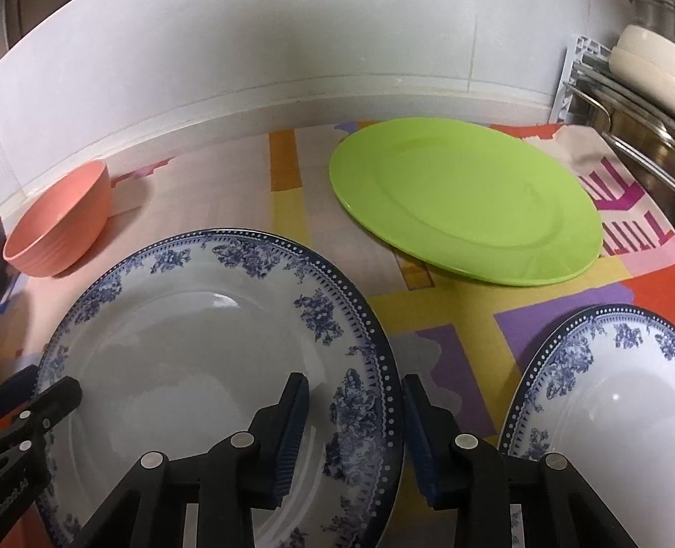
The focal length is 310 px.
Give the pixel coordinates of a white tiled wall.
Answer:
[298,32]

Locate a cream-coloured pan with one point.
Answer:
(652, 60)

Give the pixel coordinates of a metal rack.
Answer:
[652, 163]

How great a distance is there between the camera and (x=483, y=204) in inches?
8.20

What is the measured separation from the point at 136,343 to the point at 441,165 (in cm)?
25.6

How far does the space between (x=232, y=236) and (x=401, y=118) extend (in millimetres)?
204

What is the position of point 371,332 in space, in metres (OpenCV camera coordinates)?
(0.014, 0.024, 0.127)

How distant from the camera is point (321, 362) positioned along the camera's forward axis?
127 millimetres

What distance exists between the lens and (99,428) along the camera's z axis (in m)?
0.111

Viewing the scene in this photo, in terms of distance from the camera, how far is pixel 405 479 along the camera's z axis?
10.0 cm

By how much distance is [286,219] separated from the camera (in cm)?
20.7

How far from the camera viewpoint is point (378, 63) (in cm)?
26.5

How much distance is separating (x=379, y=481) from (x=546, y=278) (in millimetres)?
132

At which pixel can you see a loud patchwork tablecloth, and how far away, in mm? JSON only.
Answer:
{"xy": [465, 305], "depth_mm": 155}

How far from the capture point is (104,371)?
133mm

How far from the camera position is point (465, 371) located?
13.0 cm

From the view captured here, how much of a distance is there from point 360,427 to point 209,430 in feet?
0.222

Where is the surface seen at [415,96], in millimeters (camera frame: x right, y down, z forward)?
(79, -190, 283)

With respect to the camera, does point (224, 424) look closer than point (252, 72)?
Yes

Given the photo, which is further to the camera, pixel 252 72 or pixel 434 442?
pixel 252 72

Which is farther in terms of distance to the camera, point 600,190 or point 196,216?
point 600,190
